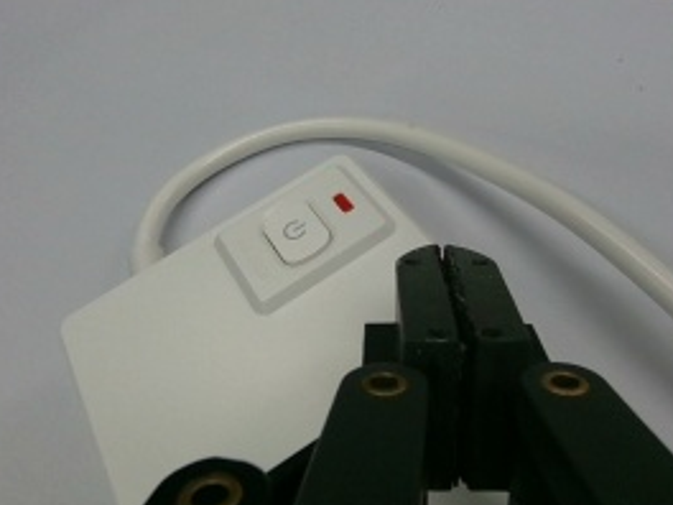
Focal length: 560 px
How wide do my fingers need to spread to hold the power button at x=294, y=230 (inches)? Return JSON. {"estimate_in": 0.5}
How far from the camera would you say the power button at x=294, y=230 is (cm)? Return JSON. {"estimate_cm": 13.4}
